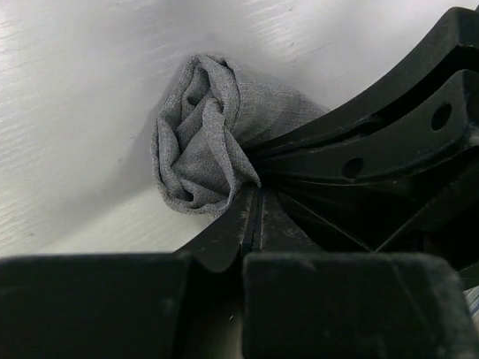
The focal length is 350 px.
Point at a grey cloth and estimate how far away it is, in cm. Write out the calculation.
Position in the image: (221, 110)
Edges: (183, 212), (262, 77)
Size in pixels = √((262 - 183)² + (212 - 77)²) = 156 px
Real size ≈ 7.2 cm
Distance = focal length × real size / size in pixels = 350 × 7.2 / 156 = 16.2 cm
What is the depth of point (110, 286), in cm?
3.2
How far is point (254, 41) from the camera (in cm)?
16.5
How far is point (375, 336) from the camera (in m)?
0.029
